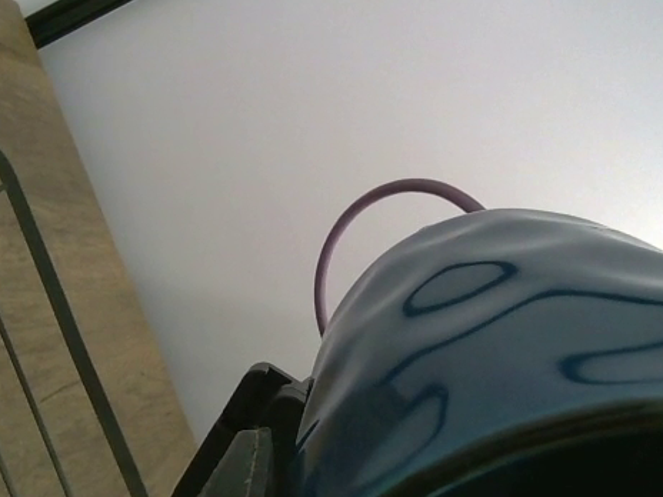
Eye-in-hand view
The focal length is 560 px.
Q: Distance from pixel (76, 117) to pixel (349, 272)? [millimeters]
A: Somewhere around 412 millimeters.
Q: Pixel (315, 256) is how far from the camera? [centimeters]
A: Depth: 69.7 centimeters.
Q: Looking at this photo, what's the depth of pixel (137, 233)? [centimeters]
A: Estimated at 71.1 centimeters.
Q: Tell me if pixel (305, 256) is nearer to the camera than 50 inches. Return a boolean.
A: True
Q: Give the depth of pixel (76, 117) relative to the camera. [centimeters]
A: About 71.9 centimeters.
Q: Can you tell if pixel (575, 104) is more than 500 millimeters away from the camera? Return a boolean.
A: True
